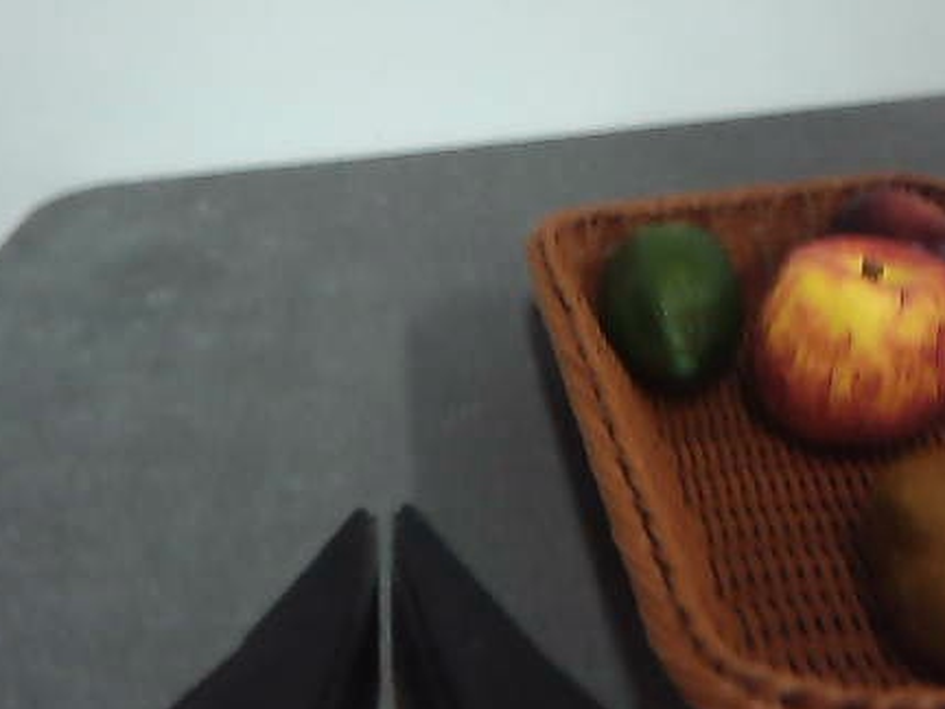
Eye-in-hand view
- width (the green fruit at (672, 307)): 5.2 centimetres
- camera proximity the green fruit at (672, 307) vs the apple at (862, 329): the apple
